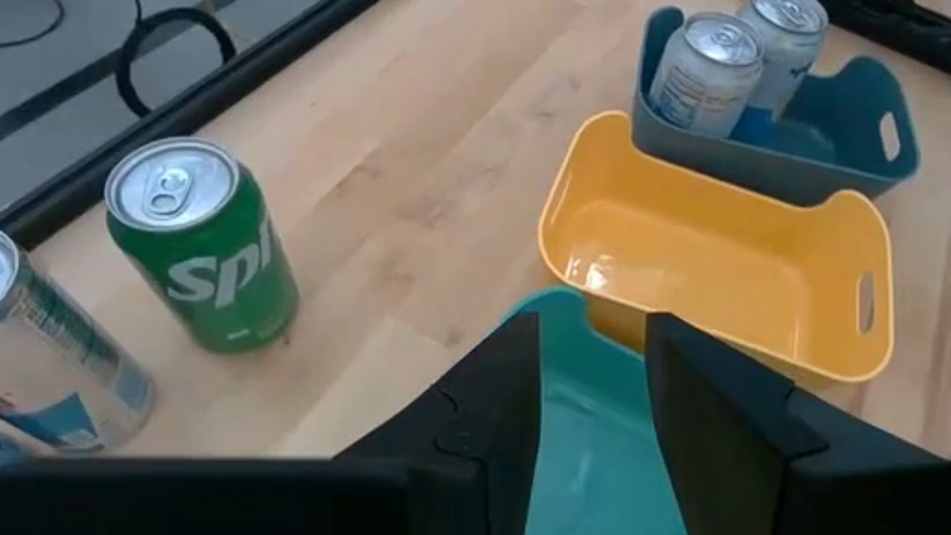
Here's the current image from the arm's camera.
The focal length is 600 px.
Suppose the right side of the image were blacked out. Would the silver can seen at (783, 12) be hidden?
yes

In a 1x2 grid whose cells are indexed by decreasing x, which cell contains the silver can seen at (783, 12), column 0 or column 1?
column 0

